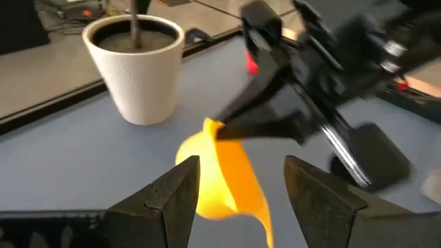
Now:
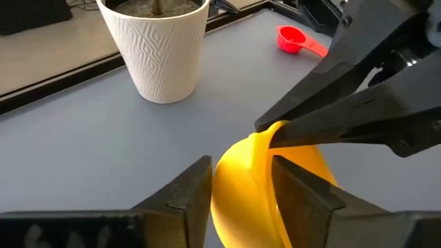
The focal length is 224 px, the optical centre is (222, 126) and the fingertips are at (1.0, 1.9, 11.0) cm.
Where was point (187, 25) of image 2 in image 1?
[164, 58]
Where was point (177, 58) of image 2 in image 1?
[155, 86]
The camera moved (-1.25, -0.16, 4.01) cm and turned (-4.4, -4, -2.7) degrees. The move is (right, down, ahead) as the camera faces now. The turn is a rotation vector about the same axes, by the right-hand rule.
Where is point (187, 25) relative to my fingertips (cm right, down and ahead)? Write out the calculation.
In image 1: (164, 58)
Lens distortion: small
Without the rotation = (164, 58) rotated by (4.4, 4, 2.7) degrees = (183, 38)
Shift in y = 38 - 25 = 13 px
Pixels from centre = 38 - 126 = -88 px
Depth = (focal length × move down - pixels from centre × move ahead) / shift = (224 × (-0.16) - (-88) × 4.01) / 13 = (-35.84 - (-352.88)) / 13 = 317.04 / 13 = 24.4 cm
Right of the camera = (x - centre x) × depth / focal length = (187 - 222) × 24.4 / 224 = -3.8 cm
Down from the camera = (y - centre y) × depth / focal length = (25 - 126) × 24.4 / 224 = -11.0 cm
Offset = (right, down, depth) - fingertips = (-3.8, -11.0, 24.4) - (1.0, 1.9, 11.0) = (-4.8, -12.9, 13.4) cm
Between the fingers? no
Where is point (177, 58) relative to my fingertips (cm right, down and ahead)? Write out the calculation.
In image 1: (155, 86)
Lens distortion: small
Without the rotation = (155, 86) rotated by (4.4, 4, 2.7) degrees = (173, 66)
Shift in y = 66 - 58 = 8 px, too small to triangulate
Estimated depth ≈ 27.5 cm
Right of the camera = (x - centre x) × depth / focal length = (177 - 222) × 27.5 / 224 = -5.5 cm
Down from the camera = (y - centre y) × depth / focal length = (58 - 126) × 27.5 / 224 = -8.3 cm
Offset = (right, down, depth) - fingertips = (-5.5, -8.3, 27.5) - (1.0, 1.9, 11.0) = (-6.5, -10.2, 16.5) cm
Between the fingers? no
